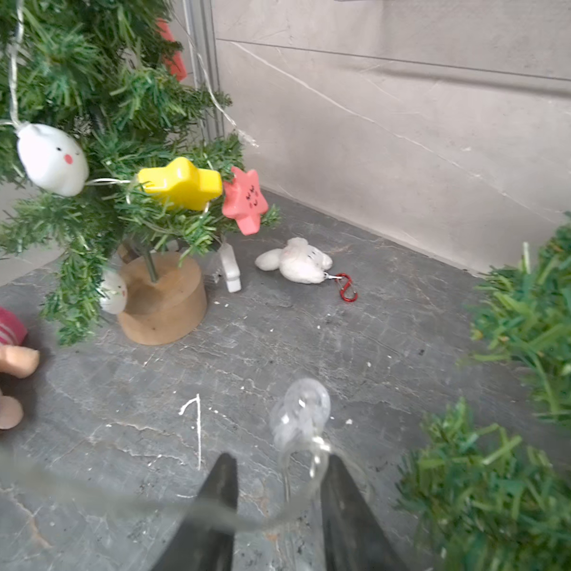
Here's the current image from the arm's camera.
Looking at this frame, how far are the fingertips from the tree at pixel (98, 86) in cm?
Roughly 23.2 cm.
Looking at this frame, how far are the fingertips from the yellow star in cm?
Roughly 18.2 cm.
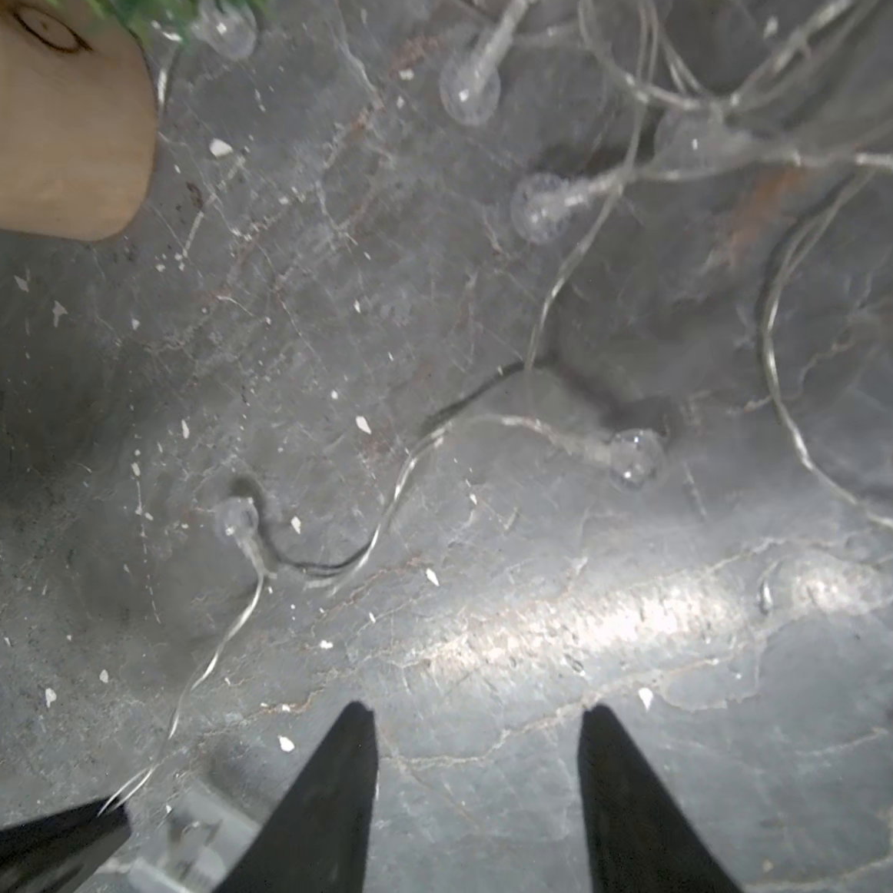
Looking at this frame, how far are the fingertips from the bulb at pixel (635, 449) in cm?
Roughly 8.7 cm.
